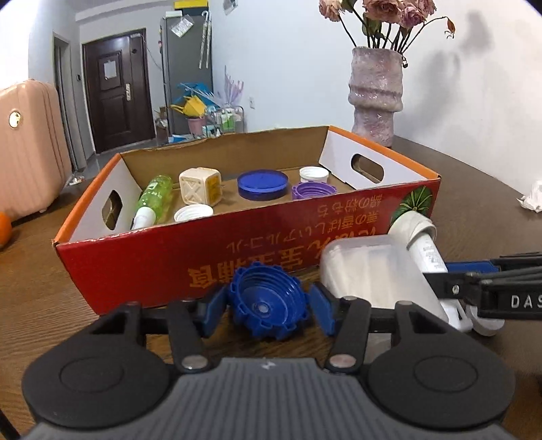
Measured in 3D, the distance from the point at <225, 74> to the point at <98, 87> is 2833 mm.
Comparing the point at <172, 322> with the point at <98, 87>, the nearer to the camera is the point at <172, 322>.
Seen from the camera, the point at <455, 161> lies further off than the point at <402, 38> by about 113 mm.
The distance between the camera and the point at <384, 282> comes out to 137 mm.
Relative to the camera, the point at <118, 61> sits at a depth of 3023 mm.
